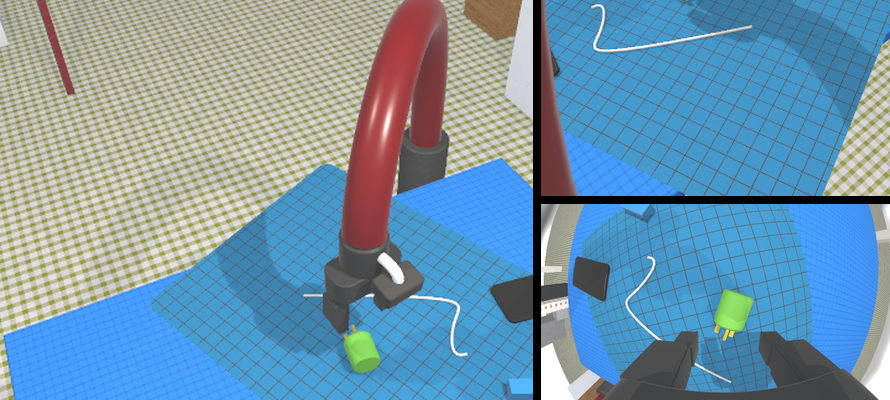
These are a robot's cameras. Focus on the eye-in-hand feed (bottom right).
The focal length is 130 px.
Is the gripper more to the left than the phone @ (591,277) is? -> No
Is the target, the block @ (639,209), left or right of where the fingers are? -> Left
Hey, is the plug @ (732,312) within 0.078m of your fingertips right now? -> Yes
